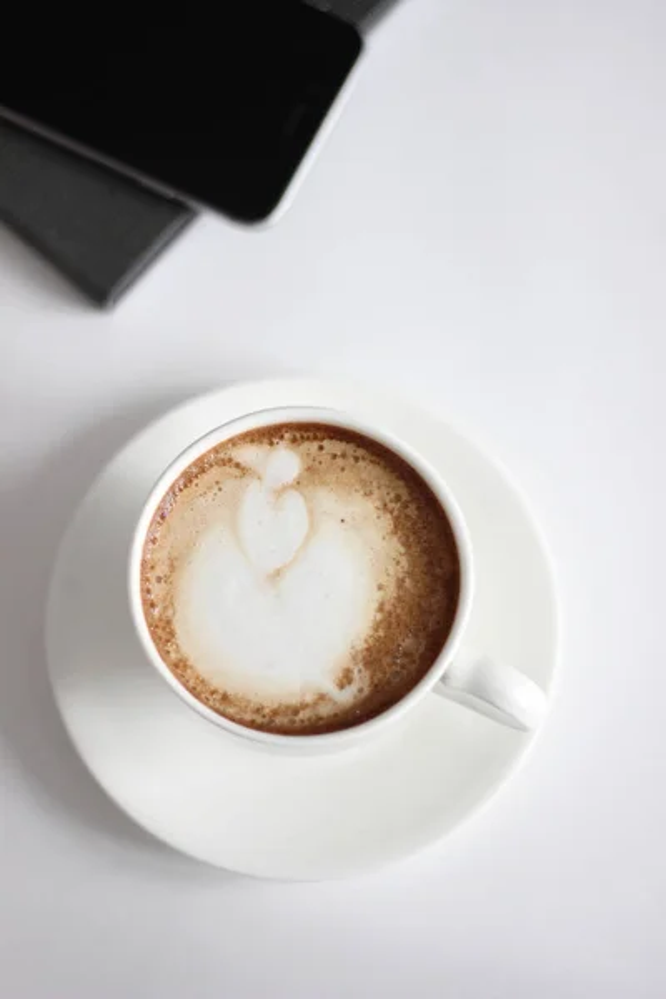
Is the white saucer at (257, 781) more than 100 mm in width?
yes
width check, the white coffee cup at (452, 660) vs 200 mm: is it wider
no
Let's figure out how wide the coffee crema at (300, 580) is.
84 mm
Hey, how wide's the cup handle at (493, 691)?
14 mm
Quick check: how far is the white saucer at (257, 781) from the white coffee cup at (452, 660)?
70 mm
the depth at the cup handle at (493, 691)?
461 mm
